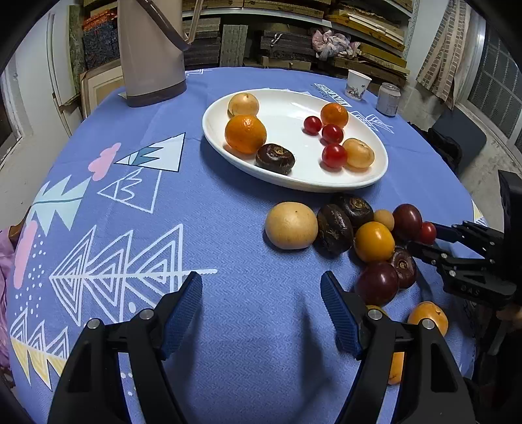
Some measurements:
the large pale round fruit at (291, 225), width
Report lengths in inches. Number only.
1.7

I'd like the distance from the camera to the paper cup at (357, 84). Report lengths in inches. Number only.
16.5

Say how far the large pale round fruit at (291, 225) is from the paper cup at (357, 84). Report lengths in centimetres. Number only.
53.4

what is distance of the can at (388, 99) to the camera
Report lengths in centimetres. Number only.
39.3

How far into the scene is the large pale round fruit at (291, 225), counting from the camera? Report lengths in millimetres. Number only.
154

